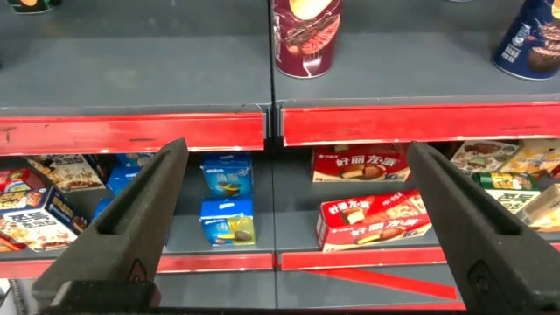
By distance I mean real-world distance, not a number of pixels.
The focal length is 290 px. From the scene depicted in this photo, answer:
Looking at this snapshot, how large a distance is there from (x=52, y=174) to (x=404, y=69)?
2.389 ft

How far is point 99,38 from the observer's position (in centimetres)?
38.3

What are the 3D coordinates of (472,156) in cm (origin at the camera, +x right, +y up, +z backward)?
(42.7, 0.4, -62.8)

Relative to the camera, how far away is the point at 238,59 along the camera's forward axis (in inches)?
14.32

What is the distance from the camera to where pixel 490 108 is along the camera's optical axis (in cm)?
29.6

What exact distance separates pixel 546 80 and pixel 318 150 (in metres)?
0.395

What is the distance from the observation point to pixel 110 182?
0.554 meters

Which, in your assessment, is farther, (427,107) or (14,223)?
(14,223)

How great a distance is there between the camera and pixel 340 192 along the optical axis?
702 millimetres

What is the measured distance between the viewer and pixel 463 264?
0.287ft

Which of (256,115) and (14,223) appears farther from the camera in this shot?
(14,223)

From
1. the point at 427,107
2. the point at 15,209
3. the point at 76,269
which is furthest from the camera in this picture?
the point at 15,209

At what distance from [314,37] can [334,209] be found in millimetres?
355

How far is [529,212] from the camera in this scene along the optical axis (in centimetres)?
60.5

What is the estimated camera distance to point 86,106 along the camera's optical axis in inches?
11.92

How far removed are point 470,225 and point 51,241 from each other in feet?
2.410

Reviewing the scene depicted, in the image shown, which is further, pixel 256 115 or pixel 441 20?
pixel 441 20

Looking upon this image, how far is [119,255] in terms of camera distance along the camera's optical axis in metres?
0.070

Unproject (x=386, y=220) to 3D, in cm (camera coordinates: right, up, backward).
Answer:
(20.5, -11.8, -54.4)

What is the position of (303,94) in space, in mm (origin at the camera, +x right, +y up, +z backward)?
(27, 68, -311)

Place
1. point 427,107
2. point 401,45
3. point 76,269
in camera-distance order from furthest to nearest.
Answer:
point 401,45
point 427,107
point 76,269

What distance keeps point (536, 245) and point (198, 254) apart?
0.609 meters

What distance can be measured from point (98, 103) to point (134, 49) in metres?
0.106
